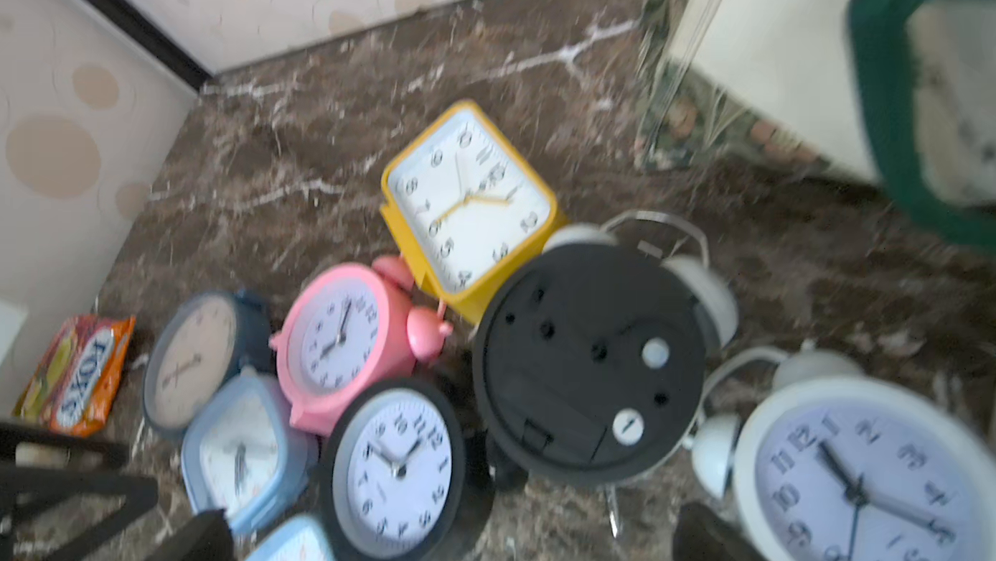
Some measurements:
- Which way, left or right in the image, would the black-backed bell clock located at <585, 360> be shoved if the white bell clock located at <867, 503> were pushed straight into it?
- Left
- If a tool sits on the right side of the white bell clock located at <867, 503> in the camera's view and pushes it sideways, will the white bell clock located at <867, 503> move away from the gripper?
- No
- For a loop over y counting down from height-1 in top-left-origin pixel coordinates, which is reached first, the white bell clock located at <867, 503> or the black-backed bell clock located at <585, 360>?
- The white bell clock
